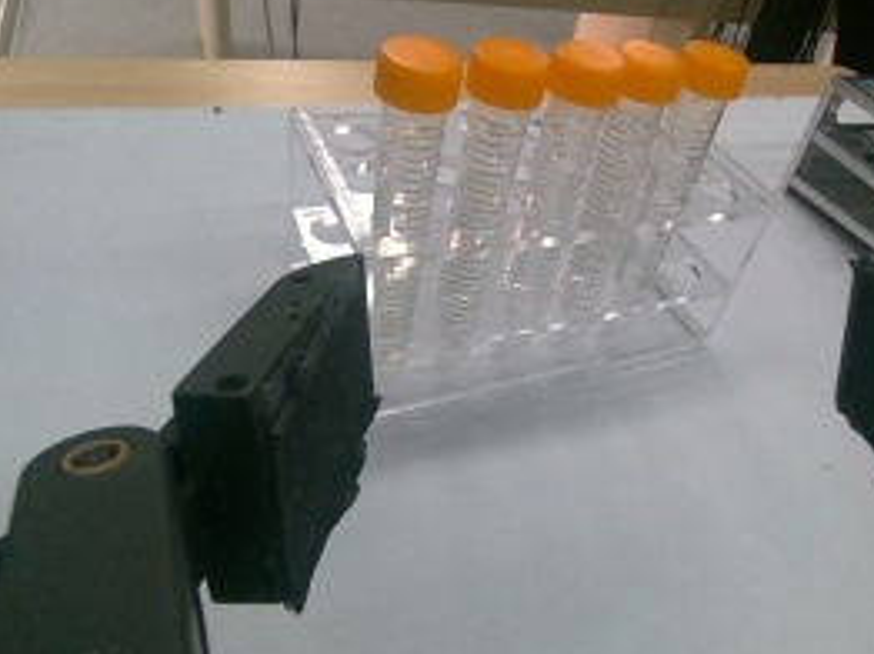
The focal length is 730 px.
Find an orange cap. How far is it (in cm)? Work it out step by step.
Location: (418, 65)
Endpoints: (378, 75), (458, 75)
Apparent size = 458 - 378 = 80 px
Real size: about 1.9 cm
Depth = focal length * real size / apparent size = 730 * 1.9 / 80 = 17.3 cm
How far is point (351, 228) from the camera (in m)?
0.199
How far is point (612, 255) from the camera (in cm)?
24.6
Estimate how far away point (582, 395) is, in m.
0.269
